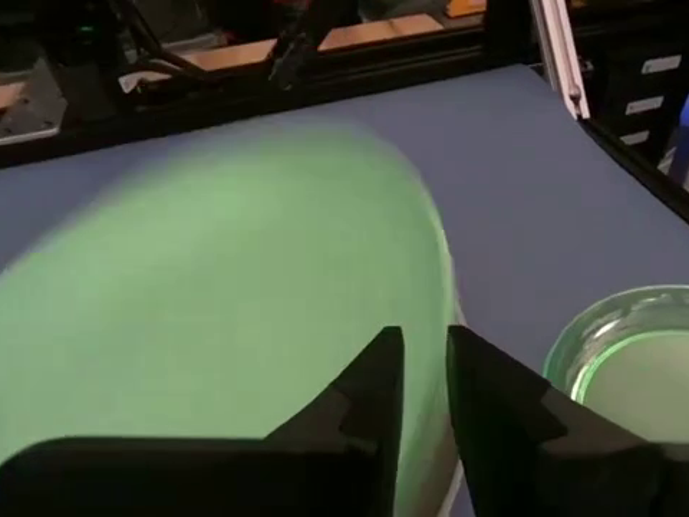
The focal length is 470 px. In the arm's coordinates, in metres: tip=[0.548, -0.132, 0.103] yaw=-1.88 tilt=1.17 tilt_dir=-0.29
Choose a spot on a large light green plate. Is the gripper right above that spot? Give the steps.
Large light green plate: at (175, 322)
Spot straight below the gripper: (419, 502)
Offset right in the image ≈ -0.114 m
Offset up in the image ≈ 0.076 m
Image right, in the arm's axes = (cos(yaw), sin(yaw)) = (cos(-1.88), sin(-1.88)) = (-0.304, -0.953)
Image up, in the arm's axes = (-sin(yaw), cos(yaw)) = (0.953, -0.304)
Move = offset right × image right + offset up × image up = -0.114 × (-0.304, -0.953) + 0.076 × (0.953, -0.304) = (0.107, 0.086) m
Target = tip + move = (0.548, -0.132) + (0.107, 0.086) = (0.655, -0.046) m
Length of the move = √(0.107² + 0.086²) = 0.137 m
Lined up (within 0.02 m)? 0.137 ≥ 0.02, so no
